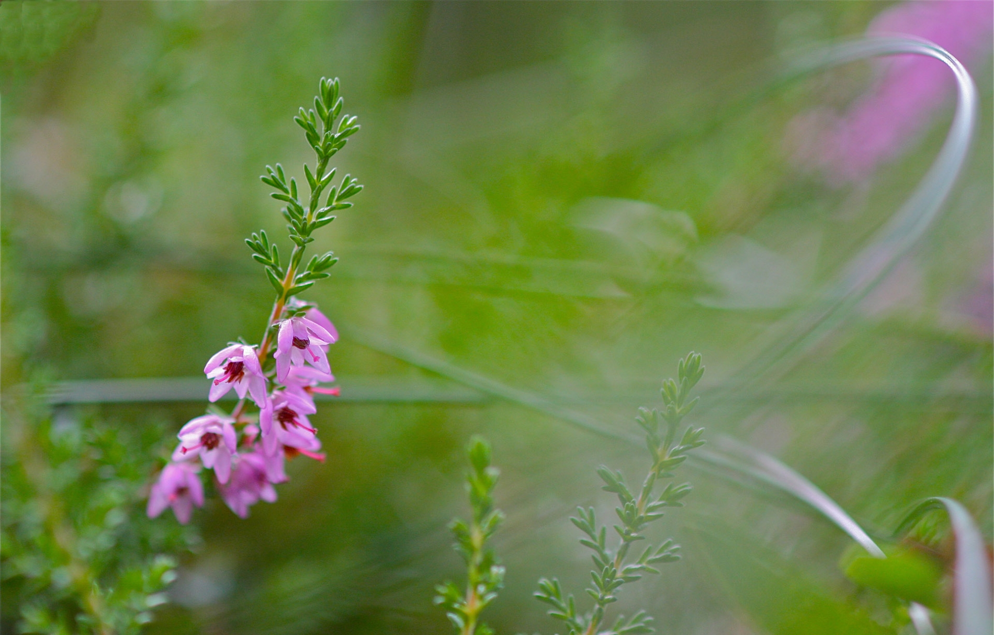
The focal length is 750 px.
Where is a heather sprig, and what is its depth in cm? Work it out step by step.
Position in the image: (293, 337)
Edges: (189, 520), (338, 84)
Size in the image = √((338 − 189)² + (520 − 84)²) = 461 px
Actual size ≈ 3.0 cm
Distance = focal length × actual size ÷ size in the image = 750 × 3.0 ÷ 461 = 4.9 cm
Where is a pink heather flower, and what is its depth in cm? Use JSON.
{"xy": [248, 483], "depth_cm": 5.5}
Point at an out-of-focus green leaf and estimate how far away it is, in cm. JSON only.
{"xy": [900, 575], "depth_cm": 4.8}
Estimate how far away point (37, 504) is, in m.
0.068
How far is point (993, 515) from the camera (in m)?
0.079
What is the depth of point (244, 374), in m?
0.047
